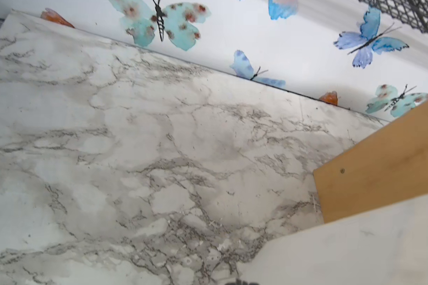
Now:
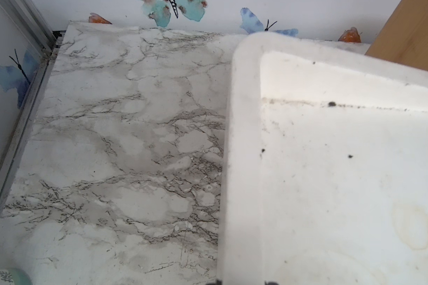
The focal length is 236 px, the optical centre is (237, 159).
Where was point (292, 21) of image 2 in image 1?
[282, 72]
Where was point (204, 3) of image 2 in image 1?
[196, 35]
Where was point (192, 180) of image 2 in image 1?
[167, 250]
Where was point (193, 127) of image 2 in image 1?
[173, 181]
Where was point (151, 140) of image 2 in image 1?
[117, 194]
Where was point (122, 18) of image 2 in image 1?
[90, 25]
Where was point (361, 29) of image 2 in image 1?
[341, 94]
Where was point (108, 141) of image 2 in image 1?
[55, 191]
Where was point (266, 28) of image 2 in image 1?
[255, 74]
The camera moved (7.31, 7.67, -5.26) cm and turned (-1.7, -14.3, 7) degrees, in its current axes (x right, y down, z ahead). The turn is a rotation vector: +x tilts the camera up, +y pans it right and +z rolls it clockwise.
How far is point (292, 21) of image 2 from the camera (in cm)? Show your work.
Same point in image 1: (282, 72)
Lens distortion: small, but non-square pixels can throw off triangulation
Depth ≈ 49.7 cm
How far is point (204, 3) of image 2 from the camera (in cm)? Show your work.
Same point in image 1: (196, 35)
Lens distortion: small, but non-square pixels can throw off triangulation
Depth ≈ 45.4 cm
